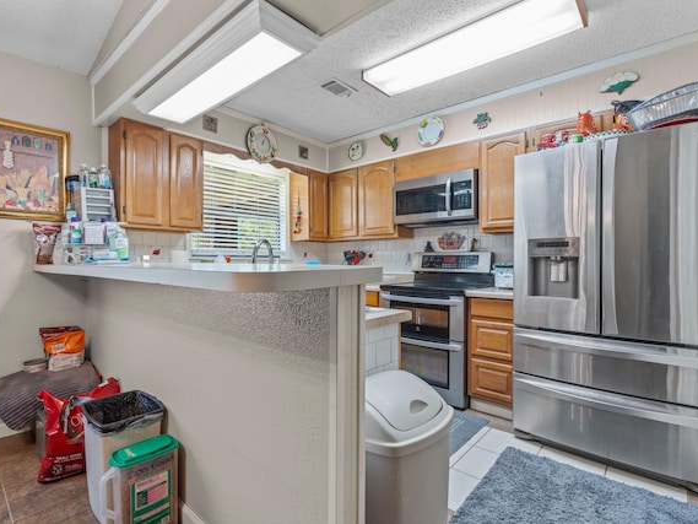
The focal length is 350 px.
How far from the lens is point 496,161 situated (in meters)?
2.99

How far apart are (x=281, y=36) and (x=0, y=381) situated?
266cm

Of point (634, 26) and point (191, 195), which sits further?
point (191, 195)

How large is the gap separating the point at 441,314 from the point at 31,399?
2.83m

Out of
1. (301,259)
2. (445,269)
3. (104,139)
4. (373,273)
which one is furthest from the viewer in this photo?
(301,259)

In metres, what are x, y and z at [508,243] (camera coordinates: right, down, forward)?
(1.42, -0.16, 3.19)

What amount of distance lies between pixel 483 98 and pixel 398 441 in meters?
3.01

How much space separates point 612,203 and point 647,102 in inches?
23.4

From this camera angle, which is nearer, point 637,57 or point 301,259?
point 637,57

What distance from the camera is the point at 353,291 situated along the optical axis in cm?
95

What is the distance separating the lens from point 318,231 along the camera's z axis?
4.15 meters

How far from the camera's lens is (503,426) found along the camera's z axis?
260 cm

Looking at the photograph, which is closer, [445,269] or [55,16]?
[55,16]

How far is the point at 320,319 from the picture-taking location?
3.14ft

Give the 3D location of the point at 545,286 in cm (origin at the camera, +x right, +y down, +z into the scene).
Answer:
(129, 16, 235)

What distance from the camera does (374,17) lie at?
2.00m

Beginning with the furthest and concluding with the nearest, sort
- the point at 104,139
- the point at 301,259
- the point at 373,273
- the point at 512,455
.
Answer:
the point at 301,259 → the point at 104,139 → the point at 512,455 → the point at 373,273

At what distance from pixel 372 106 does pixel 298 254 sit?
1861mm

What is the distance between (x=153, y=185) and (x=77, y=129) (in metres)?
0.65

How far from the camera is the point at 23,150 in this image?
2321 mm

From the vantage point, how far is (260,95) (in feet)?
9.82

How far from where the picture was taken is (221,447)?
133 centimetres

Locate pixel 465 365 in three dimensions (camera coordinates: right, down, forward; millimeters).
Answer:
(935, 830, 2857)
